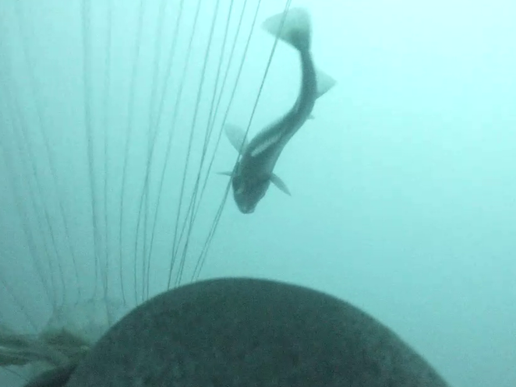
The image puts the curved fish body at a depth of 1.08 m.
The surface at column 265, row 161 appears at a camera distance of 1.08 m.
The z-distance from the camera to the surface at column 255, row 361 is 0.79 m.
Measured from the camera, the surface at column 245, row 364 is 0.79 m away.
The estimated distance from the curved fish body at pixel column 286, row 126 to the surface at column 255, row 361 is 0.44 m.
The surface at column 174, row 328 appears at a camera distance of 0.83 m.
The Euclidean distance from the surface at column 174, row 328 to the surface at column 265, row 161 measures 0.35 m.
